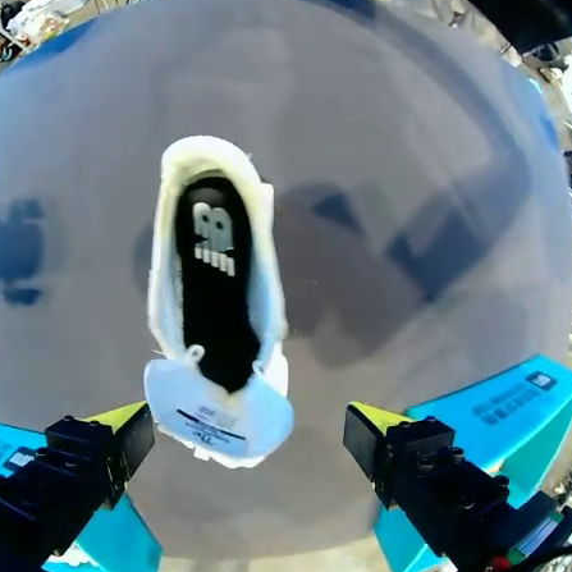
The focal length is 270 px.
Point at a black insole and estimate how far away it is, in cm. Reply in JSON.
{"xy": [211, 227], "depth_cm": 20.3}
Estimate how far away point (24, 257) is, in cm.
24.3
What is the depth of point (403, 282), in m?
0.258
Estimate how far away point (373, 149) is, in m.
0.232
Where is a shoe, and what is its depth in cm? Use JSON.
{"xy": [211, 297], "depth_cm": 21.5}
